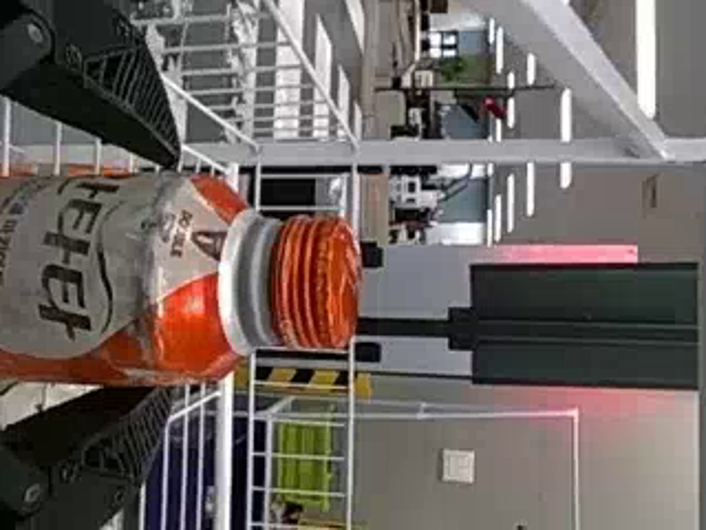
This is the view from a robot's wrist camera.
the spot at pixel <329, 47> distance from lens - 4.6 m
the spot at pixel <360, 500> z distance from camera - 2.0 m
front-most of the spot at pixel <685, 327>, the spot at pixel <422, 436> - the spot at pixel <685, 327>
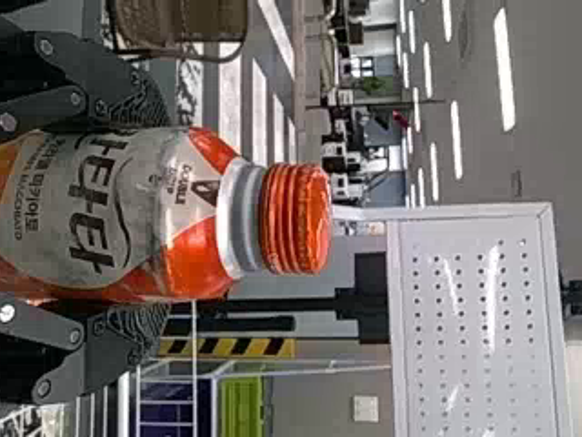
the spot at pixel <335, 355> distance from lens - 2.1 m
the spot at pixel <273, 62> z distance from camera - 5.5 m
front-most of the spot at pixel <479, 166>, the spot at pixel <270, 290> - the spot at pixel <270, 290>
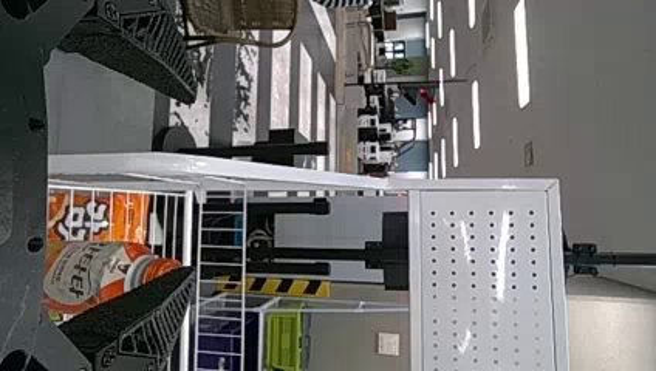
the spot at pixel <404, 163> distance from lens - 8.9 m
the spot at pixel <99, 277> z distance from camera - 0.3 m
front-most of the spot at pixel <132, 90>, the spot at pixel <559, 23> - the spot at pixel <132, 90>
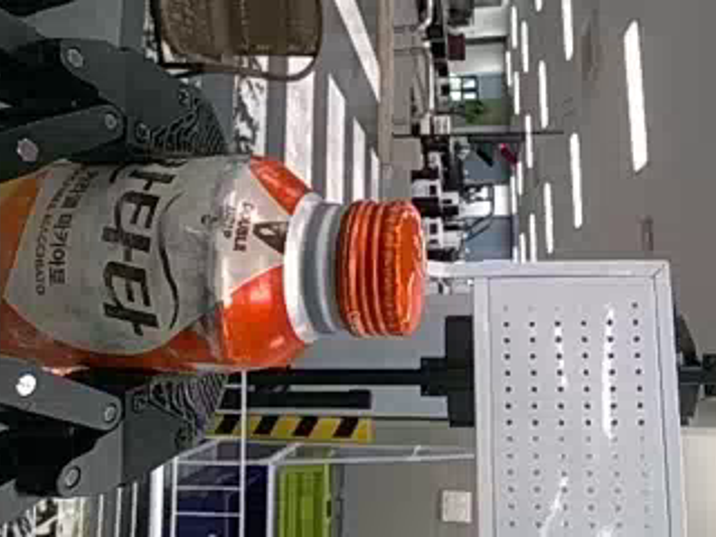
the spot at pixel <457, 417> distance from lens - 1.4 m
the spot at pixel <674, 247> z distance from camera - 3.2 m
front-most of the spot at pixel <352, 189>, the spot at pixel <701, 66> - the spot at pixel <701, 66>
